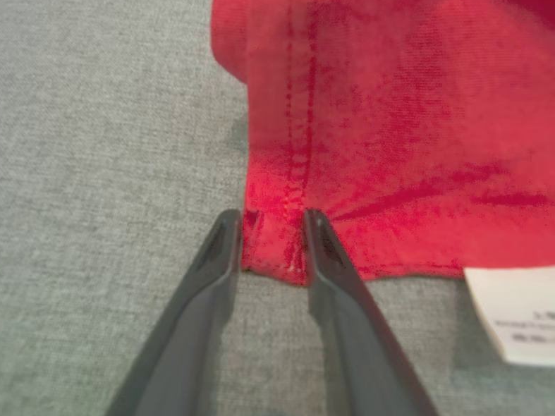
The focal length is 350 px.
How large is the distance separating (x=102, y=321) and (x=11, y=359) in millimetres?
20

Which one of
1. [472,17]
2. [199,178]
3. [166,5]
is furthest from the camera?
[166,5]

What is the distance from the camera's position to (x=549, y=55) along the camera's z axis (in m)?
0.08

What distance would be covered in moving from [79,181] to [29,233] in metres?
0.02

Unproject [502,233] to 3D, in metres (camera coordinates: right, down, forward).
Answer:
(0.058, 0.006, 0.091)

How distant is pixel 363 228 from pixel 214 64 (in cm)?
7.9

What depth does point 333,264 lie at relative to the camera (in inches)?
2.98

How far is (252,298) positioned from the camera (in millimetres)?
84

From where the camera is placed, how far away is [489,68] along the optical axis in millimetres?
80

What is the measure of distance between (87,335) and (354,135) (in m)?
0.08

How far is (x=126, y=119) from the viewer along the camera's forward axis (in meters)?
0.11

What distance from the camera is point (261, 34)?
0.08m

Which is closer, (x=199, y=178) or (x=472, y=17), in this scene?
(x=472, y=17)

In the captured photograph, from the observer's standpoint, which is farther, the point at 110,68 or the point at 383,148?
the point at 110,68

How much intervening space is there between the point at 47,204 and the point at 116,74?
5.3cm

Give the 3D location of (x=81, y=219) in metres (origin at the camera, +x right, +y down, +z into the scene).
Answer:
(-0.051, 0.003, 0.088)

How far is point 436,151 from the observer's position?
0.09 meters

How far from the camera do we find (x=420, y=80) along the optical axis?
0.269ft

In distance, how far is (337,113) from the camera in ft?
0.28

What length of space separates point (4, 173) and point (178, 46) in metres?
0.07

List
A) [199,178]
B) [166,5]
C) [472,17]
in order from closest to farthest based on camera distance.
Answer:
[472,17]
[199,178]
[166,5]

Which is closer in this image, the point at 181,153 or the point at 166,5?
the point at 181,153

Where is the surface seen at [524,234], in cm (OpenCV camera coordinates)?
(6.4, 0.7, 9.0)
